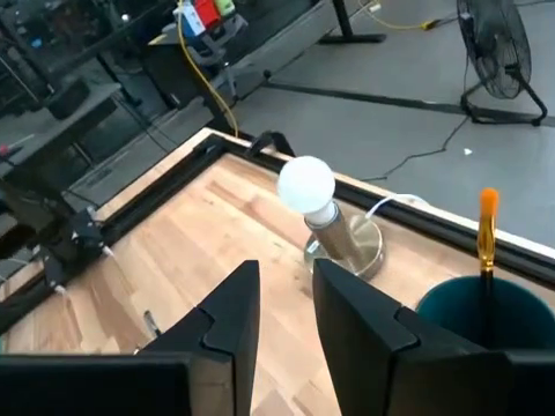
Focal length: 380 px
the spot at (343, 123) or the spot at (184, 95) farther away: the spot at (184, 95)
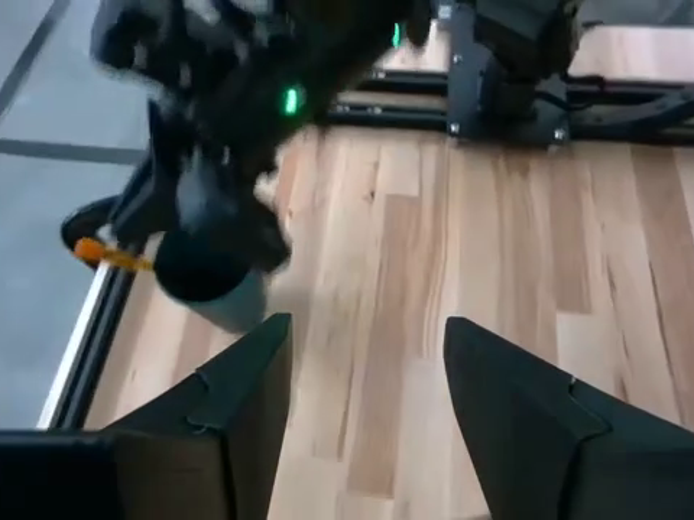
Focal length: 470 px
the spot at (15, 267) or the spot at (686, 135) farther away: the spot at (15, 267)
